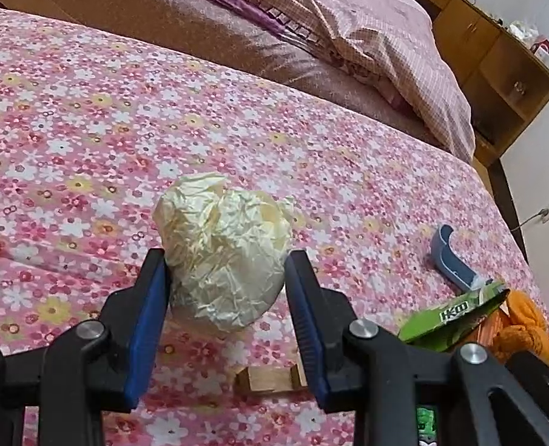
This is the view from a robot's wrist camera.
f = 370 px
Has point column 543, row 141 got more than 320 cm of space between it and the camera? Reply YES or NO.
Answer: NO
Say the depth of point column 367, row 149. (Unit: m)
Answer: 0.311 m
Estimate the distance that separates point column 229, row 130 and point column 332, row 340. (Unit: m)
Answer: 0.186 m
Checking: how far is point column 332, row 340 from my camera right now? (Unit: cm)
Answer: 7.8 cm
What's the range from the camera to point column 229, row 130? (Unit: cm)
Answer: 23.8 cm
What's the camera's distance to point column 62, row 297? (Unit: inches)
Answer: 5.0 in
